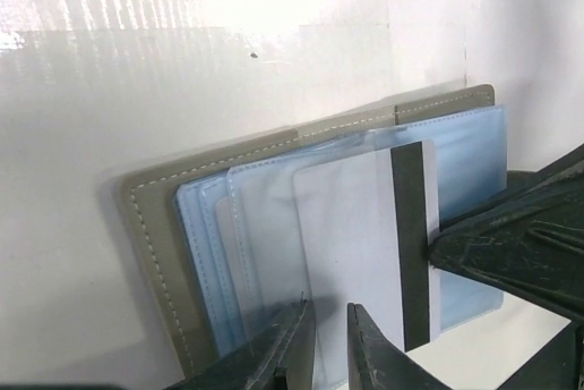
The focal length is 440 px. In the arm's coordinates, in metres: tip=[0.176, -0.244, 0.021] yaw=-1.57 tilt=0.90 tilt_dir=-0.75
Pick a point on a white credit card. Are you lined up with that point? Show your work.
White credit card: pixel (352, 244)
Spot straight below the gripper: (317, 303)
Gap right in the picture ≈ 0.013 m
Gap up in the picture ≈ 0.019 m
Picture right, in the arm's axes = (cos(yaw), sin(yaw)) = (cos(-1.57), sin(-1.57)) = (0.001, -1.000)
Picture up, in the arm's axes = (-sin(yaw), cos(yaw)) = (1.000, 0.001)
Move = gap right × picture right + gap up × picture up = 0.013 × (0.001, -1.000) + 0.019 × (1.000, 0.001) = (0.019, -0.013) m
New position = tip + move = (0.176, -0.244) + (0.019, -0.013) = (0.195, -0.257) m
Length of the move = √(0.019² + (-0.013)²) = 0.023 m
Lined up (within 0.02 m)? 0.023 ≥ 0.02, so no
